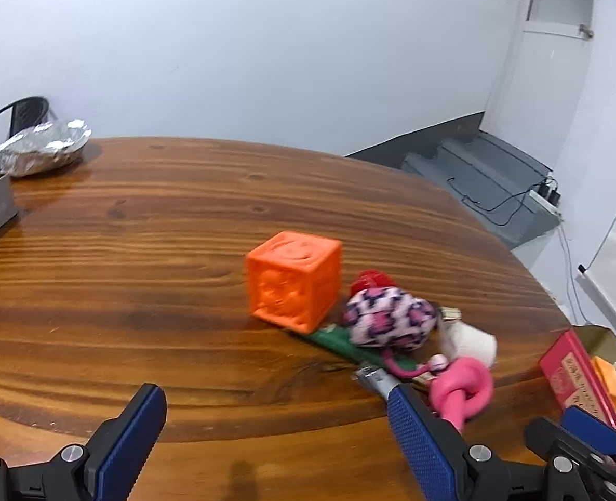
Where in the image do you see an orange embossed cube, and how far from the camera (in mm)?
(295,280), 211 mm
camera to the spot at pixel (312,461) distance pls
Answer in mm. Number only.
153
